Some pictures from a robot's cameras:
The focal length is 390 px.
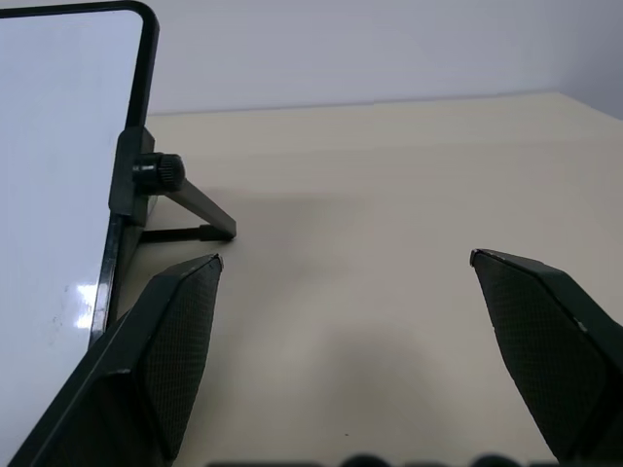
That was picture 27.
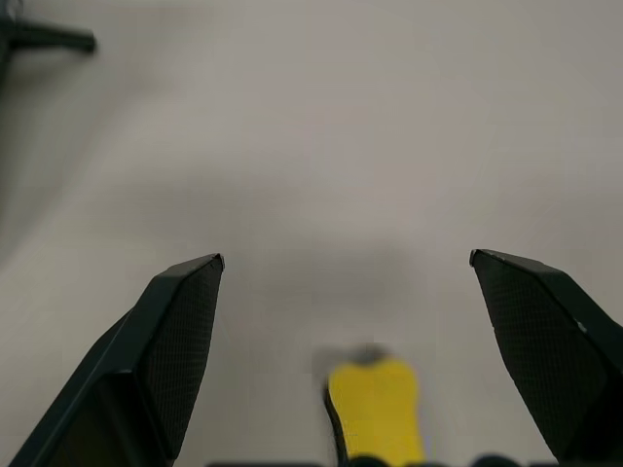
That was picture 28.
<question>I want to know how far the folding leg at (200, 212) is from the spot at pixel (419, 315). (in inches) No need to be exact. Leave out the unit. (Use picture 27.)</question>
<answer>5</answer>
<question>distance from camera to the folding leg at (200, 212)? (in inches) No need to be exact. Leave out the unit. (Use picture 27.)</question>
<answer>8</answer>
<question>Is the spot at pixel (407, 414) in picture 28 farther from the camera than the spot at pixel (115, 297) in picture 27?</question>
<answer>Yes</answer>
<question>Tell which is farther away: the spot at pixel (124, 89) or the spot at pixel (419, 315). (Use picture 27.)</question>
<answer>spot at pixel (419, 315)</answer>
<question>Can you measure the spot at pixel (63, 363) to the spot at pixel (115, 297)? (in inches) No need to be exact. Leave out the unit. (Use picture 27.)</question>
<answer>1</answer>
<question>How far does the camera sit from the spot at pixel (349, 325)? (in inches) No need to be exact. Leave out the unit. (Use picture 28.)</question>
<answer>7</answer>
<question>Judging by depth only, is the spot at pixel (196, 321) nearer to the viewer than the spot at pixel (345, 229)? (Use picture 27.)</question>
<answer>Yes</answer>
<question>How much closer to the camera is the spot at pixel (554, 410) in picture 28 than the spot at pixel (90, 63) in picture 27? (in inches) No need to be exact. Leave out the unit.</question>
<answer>4</answer>
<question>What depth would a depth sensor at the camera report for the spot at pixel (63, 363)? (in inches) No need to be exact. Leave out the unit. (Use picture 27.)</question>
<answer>5</answer>
